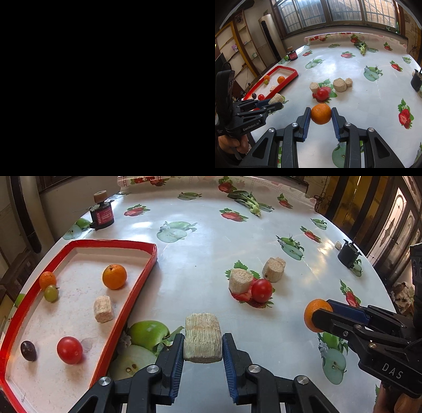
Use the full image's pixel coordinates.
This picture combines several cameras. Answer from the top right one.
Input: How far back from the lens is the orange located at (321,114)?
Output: 11.1 centimeters
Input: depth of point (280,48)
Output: 166.4 centimeters
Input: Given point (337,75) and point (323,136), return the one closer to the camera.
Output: Point (323,136)
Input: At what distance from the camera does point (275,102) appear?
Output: 15.9 centimeters
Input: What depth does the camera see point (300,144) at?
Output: 14.7 centimeters
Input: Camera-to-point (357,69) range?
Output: 27.3 centimeters
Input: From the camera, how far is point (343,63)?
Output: 31.8 centimeters
